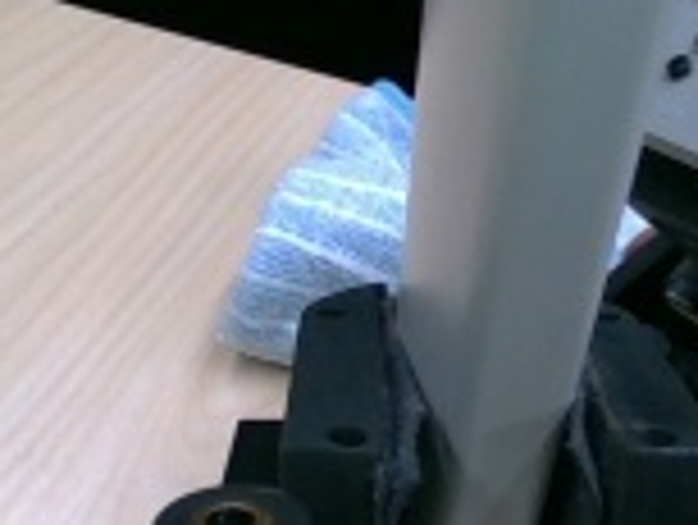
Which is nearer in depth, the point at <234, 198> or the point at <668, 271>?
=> point at <668, 271>
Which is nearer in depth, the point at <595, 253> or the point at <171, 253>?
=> point at <595, 253>
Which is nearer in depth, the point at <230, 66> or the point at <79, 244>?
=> point at <79, 244>
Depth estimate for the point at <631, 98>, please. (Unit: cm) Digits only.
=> 7.0
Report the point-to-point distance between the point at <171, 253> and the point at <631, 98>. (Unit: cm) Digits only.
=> 30.5
